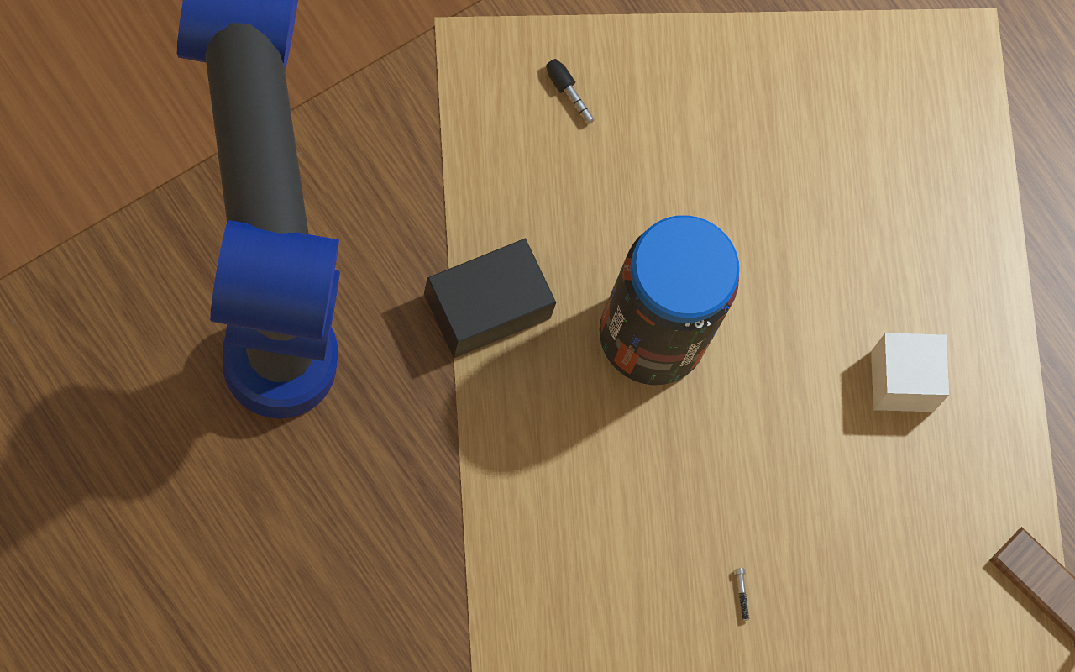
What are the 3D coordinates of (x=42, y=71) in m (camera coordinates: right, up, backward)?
(-0.511, 0.272, -2.820)

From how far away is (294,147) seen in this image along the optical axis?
1528 mm

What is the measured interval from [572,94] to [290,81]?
1030 mm

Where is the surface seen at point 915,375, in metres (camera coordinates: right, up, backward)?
(0.247, -0.026, -1.792)

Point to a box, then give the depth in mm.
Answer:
[490, 297], 1782 mm

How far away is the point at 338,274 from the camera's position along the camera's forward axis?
1665mm

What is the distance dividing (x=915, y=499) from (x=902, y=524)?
0.020m

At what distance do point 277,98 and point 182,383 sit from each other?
0.312 metres

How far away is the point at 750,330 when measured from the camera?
183.3 cm

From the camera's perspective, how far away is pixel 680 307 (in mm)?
1677

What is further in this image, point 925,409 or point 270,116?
point 925,409

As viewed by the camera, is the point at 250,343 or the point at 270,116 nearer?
the point at 270,116

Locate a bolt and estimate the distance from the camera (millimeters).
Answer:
(742,592), 1773 millimeters

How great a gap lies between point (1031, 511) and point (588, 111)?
0.401 metres

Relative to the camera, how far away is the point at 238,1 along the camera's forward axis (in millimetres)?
1546

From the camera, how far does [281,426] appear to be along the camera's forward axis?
178.0 centimetres

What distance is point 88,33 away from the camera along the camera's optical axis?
283.8 centimetres

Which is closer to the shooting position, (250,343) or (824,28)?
(250,343)

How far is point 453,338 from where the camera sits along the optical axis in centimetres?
178.1
